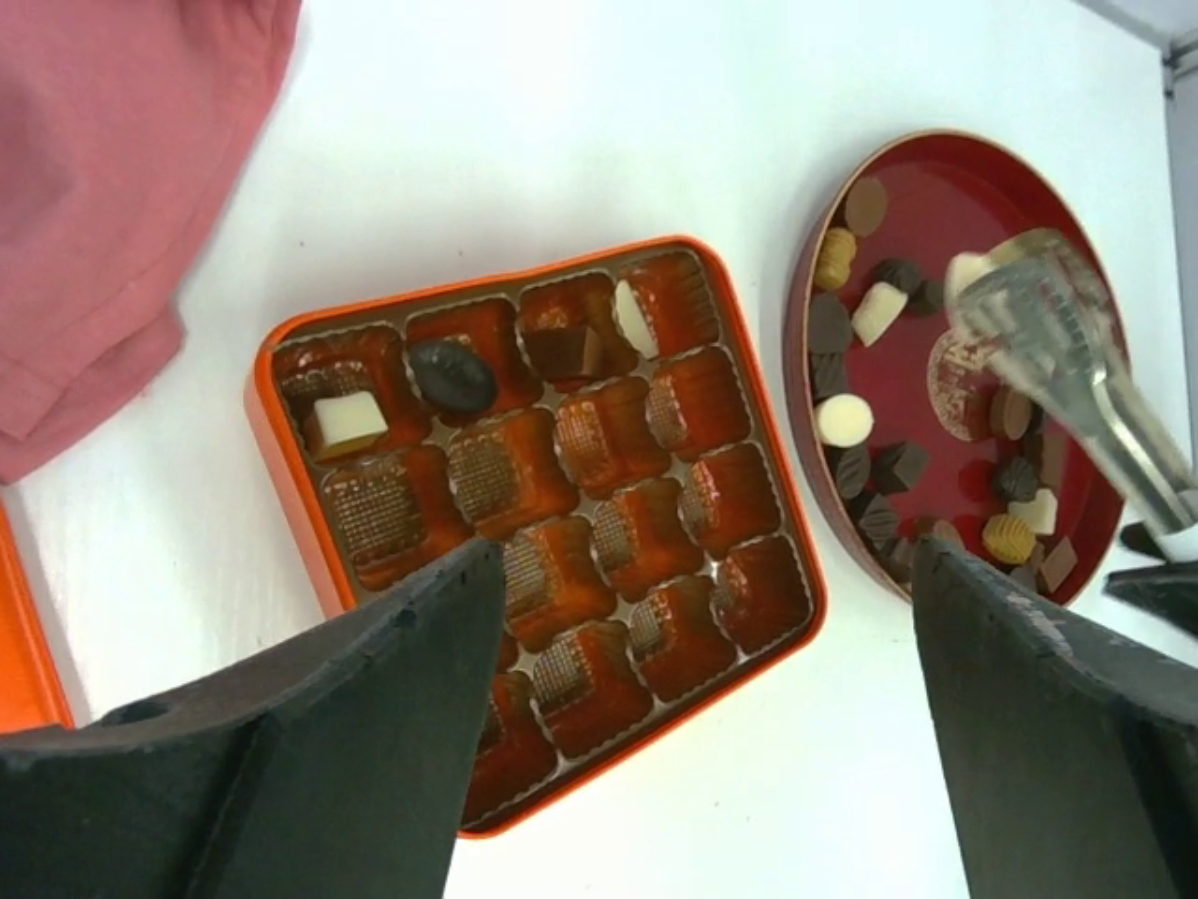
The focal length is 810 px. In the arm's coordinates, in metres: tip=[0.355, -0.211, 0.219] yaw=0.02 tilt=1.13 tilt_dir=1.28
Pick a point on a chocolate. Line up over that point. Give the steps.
Chocolate: at (453, 375)
Spot straight below the gripper: (425, 566)
Gap right in the picture ≈ 0.000 m
Gap up in the picture ≈ 0.071 m
Picture right, in the arm's axes = (cos(yaw), sin(yaw)) = (cos(0.02), sin(0.02)) = (1.000, 0.020)
Picture up, in the arm's axes = (-sin(yaw), cos(yaw)) = (-0.020, 1.000)
Move = gap right × picture right + gap up × picture up = 0.000 × (1.000, 0.020) + 0.071 × (-0.020, 1.000) = (-0.001, 0.071) m
Target = tip + move = (0.355, -0.211) + (-0.001, 0.071) = (0.354, -0.140) m
Distance to move = √((-0.001)² + 0.071²) = 0.071 m
Lined up before the move (within 0.02 m)? 0.071 ≥ 0.02, so no
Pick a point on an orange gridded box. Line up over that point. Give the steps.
Orange gridded box: at (613, 469)
Spot straight below the gripper: (425, 566)
Gap right in the picture ≈ 0.066 m
Gap up in the picture ≈ 0.040 m
Picture right, in the arm's axes = (cos(yaw), sin(yaw)) = (cos(0.02), sin(0.02)) = (1.000, 0.020)
Picture up, in the arm's axes = (-sin(yaw), cos(yaw)) = (-0.020, 1.000)
Move = gap right × picture right + gap up × picture up = 0.066 × (1.000, 0.020) + 0.040 × (-0.020, 1.000) = (0.065, 0.041) m
Target = tip + move = (0.355, -0.211) + (0.065, 0.041) = (0.420, -0.170) m
Distance to move = √(0.065² + 0.041²) = 0.077 m
Lined up before the move (within 0.02 m)? 0.077 ≥ 0.02, so no
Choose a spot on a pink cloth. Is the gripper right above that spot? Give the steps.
Pink cloth: at (88, 102)
Spot straight below the gripper: (425, 566)
Gap right in the picture ≈ -0.114 m
Gap up in the picture ≈ 0.131 m
Picture right, in the arm's axes = (cos(yaw), sin(yaw)) = (cos(0.02), sin(0.02)) = (1.000, 0.020)
Picture up, in the arm's axes = (-sin(yaw), cos(yaw)) = (-0.020, 1.000)
Move = gap right × picture right + gap up × picture up = -0.114 × (1.000, 0.020) + 0.131 × (-0.020, 1.000) = (-0.117, 0.129) m
Target = tip + move = (0.355, -0.211) + (-0.117, 0.129) = (0.238, -0.082) m
Distance to move = √((-0.117)² + 0.129²) = 0.174 m
Lined up (within 0.02 m)? 0.174 ≥ 0.02, so no
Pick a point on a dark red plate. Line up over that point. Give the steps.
Dark red plate: at (970, 197)
Spot straight below the gripper: (425, 566)
Gap right in the picture ≈ 0.327 m
Gap up in the picture ≈ 0.237 m
Picture right, in the arm's axes = (cos(yaw), sin(yaw)) = (cos(0.02), sin(0.02)) = (1.000, 0.020)
Picture up, in the arm's axes = (-sin(yaw), cos(yaw)) = (-0.020, 1.000)
Move = gap right × picture right + gap up × picture up = 0.327 × (1.000, 0.020) + 0.237 × (-0.020, 1.000) = (0.322, 0.244) m
Target = tip + move = (0.355, -0.211) + (0.322, 0.244) = (0.677, 0.033) m
Distance to move = √(0.322² + 0.244²) = 0.404 m
Lined up before the move (within 0.02 m)? 0.404 ≥ 0.02, so no
